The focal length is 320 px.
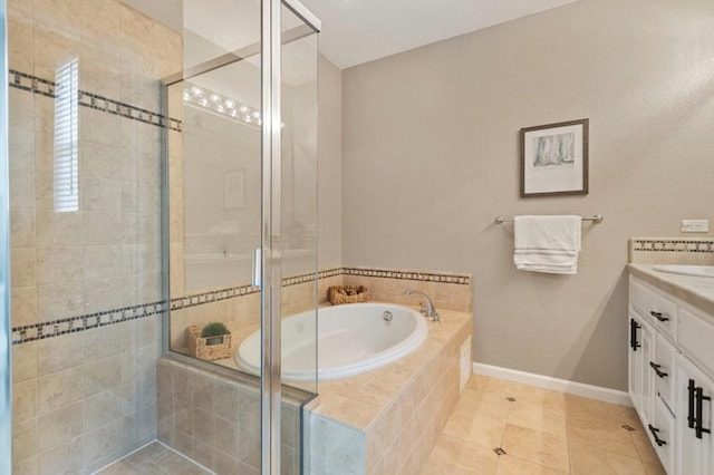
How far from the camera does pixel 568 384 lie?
2266 millimetres

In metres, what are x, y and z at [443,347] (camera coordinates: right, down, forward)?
(0.50, 0.64, 1.88)

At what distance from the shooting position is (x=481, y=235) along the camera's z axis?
253 cm

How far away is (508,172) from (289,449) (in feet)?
7.35

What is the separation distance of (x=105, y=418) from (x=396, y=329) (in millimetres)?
1787

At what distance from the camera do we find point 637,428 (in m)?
1.86

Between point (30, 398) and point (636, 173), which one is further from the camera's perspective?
point (636, 173)

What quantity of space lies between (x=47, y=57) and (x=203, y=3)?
789mm

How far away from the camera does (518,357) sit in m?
2.43

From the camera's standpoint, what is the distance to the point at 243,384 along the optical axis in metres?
1.37

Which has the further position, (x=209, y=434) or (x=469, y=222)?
(x=469, y=222)

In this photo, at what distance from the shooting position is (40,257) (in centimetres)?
134

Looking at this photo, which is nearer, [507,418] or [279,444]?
[279,444]

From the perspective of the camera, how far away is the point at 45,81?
4.38 feet

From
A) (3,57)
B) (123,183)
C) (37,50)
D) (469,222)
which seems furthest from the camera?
(469,222)

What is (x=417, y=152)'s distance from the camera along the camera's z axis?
109 inches

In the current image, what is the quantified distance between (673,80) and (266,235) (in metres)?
2.54

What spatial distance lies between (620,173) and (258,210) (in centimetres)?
226

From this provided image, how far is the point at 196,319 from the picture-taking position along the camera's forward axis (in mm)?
1801

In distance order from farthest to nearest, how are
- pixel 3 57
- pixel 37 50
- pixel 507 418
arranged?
pixel 507 418 > pixel 37 50 > pixel 3 57

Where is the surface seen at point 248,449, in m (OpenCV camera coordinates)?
(-0.45, 0.87, 1.33)

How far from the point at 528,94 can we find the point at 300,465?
2648 mm

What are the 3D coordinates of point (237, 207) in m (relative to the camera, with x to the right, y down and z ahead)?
(-0.59, -0.15, 1.59)
